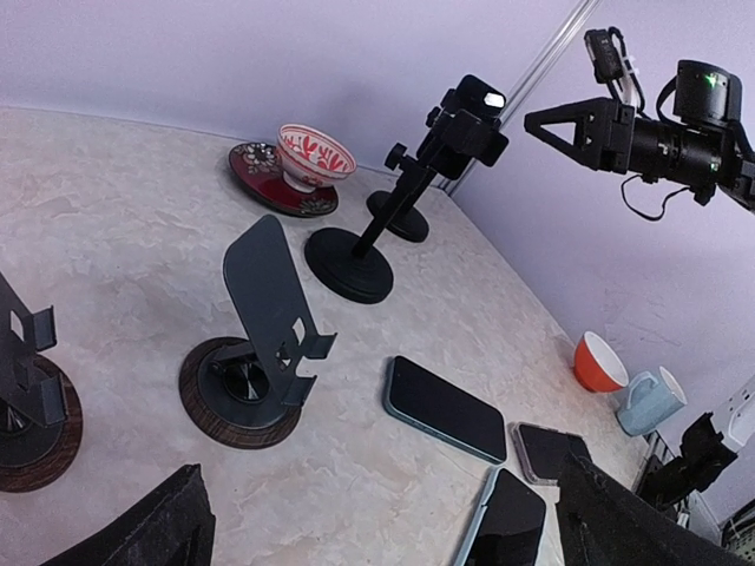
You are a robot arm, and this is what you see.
- Along the line the hand is pointing, how far ahead of the fingertips does the light-edged phone near [418, 397] lie? A rough figure will do.
- About 23 cm.
- Does the clamp stand near [244, 394] lie on the left-hand or right-hand side of the gripper?
- Left, that's it.
- Is the phone stand near [40, 406] less than 35 cm from where the fingers end?
- yes
- Do I correct left or right to get aligned with the light-edged phone near [418, 397]?
- Right, no doubt.
